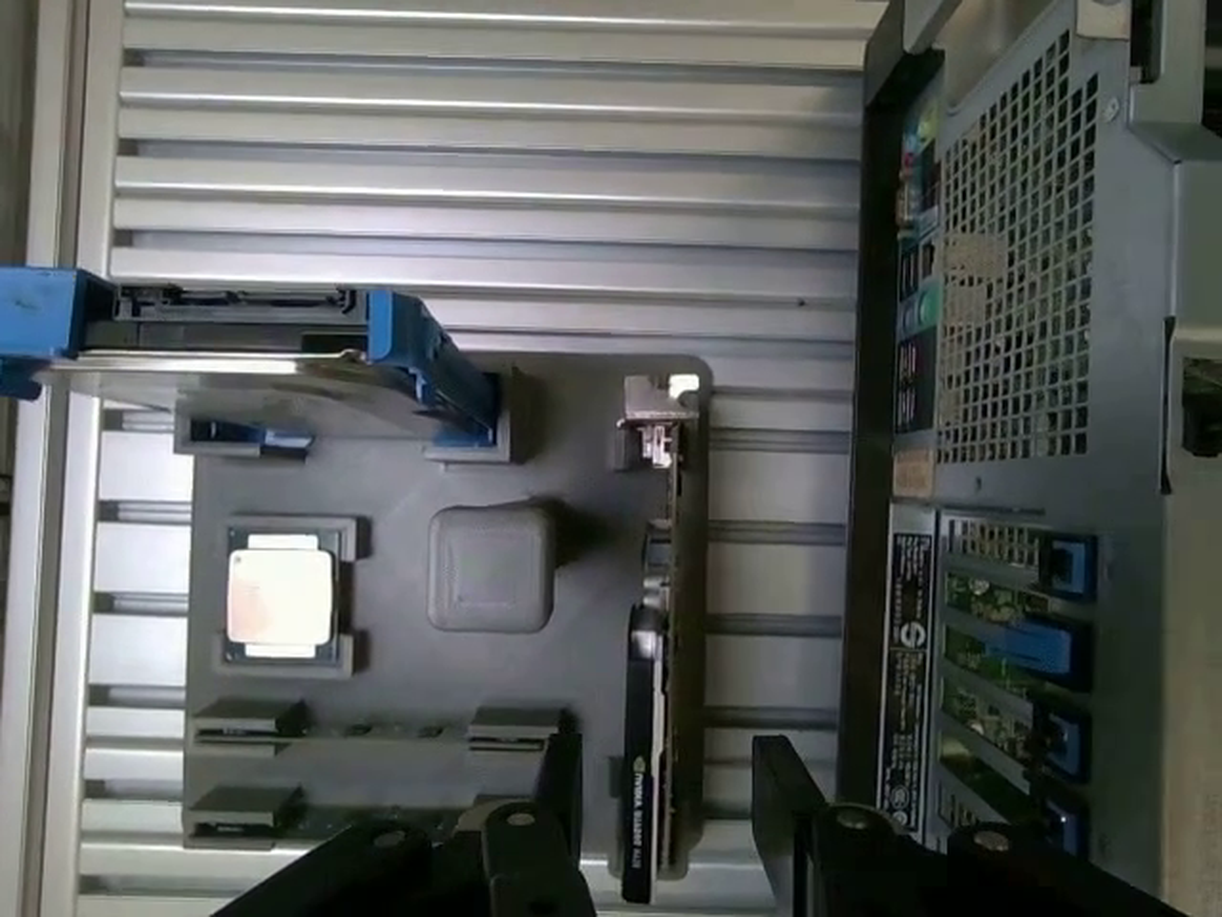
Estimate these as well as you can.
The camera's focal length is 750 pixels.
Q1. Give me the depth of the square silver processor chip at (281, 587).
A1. about 297mm

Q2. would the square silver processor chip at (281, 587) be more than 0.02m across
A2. yes

